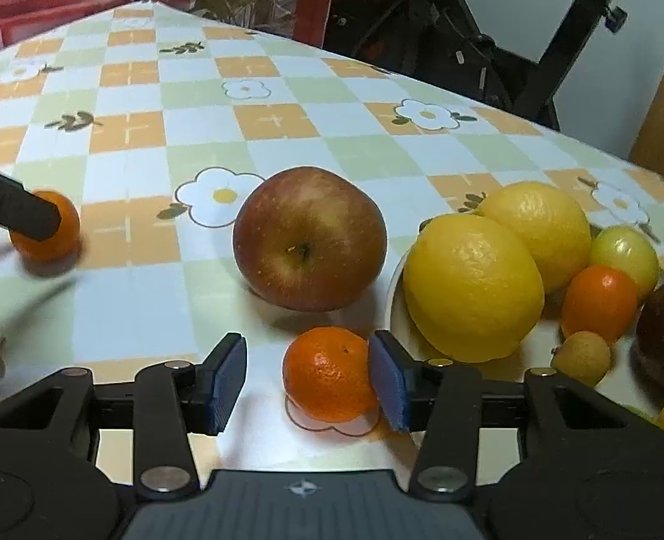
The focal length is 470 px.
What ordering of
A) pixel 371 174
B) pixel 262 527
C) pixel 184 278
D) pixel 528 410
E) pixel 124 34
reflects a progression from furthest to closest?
pixel 124 34 → pixel 371 174 → pixel 184 278 → pixel 528 410 → pixel 262 527

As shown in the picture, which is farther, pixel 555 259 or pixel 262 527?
pixel 555 259

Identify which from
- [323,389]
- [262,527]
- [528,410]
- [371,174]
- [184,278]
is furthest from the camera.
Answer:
[371,174]

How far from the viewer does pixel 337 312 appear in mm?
216

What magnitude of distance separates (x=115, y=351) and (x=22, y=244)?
0.074 m

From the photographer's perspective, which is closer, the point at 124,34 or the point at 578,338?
the point at 578,338

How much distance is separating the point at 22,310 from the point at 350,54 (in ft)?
3.958

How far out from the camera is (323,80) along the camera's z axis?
1.316 ft

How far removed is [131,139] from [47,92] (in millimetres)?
131

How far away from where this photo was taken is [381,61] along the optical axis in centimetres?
116.0

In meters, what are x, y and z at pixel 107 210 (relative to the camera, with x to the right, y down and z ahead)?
(-0.126, -0.032, 0.243)

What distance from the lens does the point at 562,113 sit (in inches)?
43.01

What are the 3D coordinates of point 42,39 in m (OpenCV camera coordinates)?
(-0.334, -0.261, 0.423)

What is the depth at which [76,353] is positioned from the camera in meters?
0.178

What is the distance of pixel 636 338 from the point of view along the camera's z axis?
0.199m

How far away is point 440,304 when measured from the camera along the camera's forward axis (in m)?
0.177

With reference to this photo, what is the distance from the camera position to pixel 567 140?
400 mm

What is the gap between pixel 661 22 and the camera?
0.779 metres

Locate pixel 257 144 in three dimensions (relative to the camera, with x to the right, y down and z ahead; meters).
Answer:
(-0.050, -0.085, 0.311)

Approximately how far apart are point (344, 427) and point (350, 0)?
4.055 feet

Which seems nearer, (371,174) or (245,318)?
(245,318)

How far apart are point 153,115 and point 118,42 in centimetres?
18.7

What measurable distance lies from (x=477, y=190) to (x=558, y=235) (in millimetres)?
115
